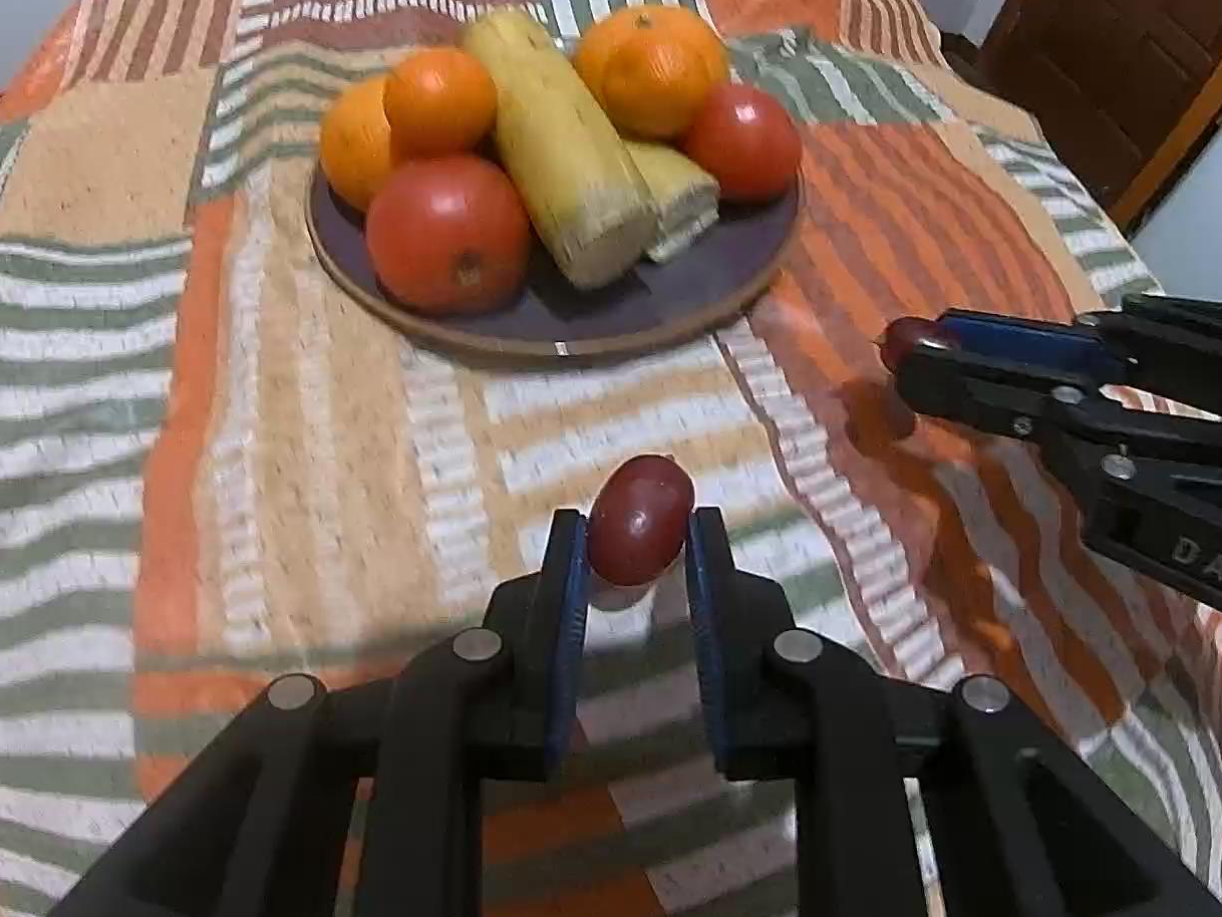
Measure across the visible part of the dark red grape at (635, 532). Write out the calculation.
Real size ~ 2.6 cm
Edge pixels: (623, 585), (655, 454)
Apparent size = sqrt((655 - 623)**2 + (585 - 454)**2) = 135 px
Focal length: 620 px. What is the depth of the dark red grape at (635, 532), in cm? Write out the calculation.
Distance from the camera = focal length * real size / apparent size = 620 * 2.6 / 135 = 11.9 cm
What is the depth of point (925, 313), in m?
0.22
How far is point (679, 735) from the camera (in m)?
0.13
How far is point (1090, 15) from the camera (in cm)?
130.1
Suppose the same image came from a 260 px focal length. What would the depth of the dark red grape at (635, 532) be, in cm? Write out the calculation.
Distance from the camera = focal length * real size / apparent size = 260 * 2.6 / 135 = 5.0 cm
